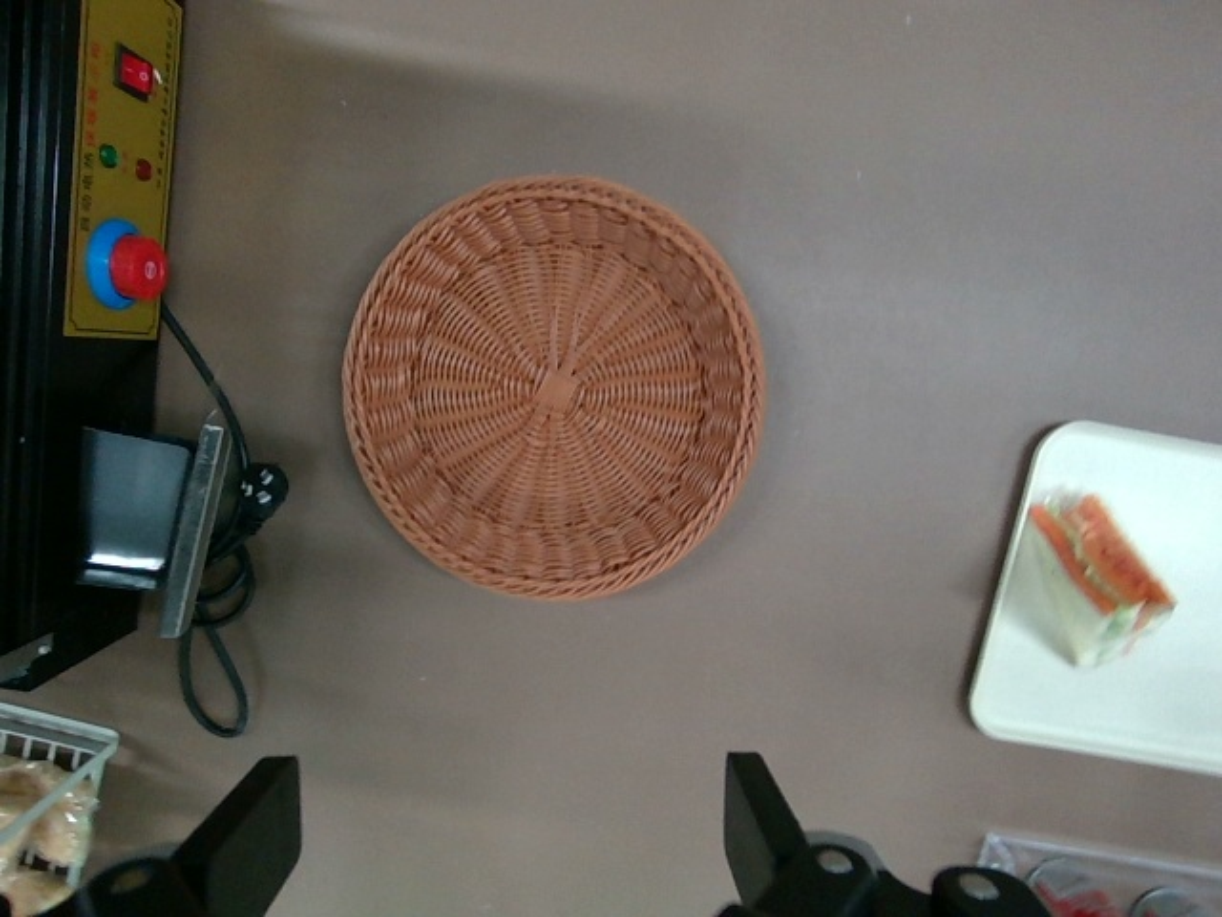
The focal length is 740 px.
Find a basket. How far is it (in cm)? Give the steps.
Location: (554, 362)
Endpoints: (553, 178), (553, 598)
Size in the image = 598 − 178 = 420 px
True size ≈ 29.1 cm
Depth = focal length × true size / size in the image = 740 × 29.1 / 420 = 51.3 cm
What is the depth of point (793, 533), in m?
0.584
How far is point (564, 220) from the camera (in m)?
0.513
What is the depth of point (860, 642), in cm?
59.8
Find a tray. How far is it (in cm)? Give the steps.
Location: (1148, 707)
Endpoints: (1092, 754), (1146, 431)
Size in the image = √((1146 − 1092)² + (754 − 431)²) = 327 px
True size ≈ 26.8 cm
Depth = focal length × true size / size in the image = 740 × 26.8 / 327 = 60.6 cm
